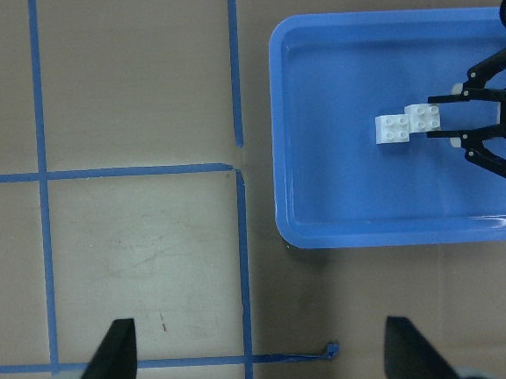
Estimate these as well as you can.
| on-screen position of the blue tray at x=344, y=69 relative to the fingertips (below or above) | Above. |
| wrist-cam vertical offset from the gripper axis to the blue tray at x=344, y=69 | Up: 150mm. |
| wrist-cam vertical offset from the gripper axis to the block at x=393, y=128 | Up: 79mm. |
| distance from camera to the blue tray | 488mm. |
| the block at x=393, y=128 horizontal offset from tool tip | Right: 174mm. |
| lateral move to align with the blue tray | Right: 124mm. |
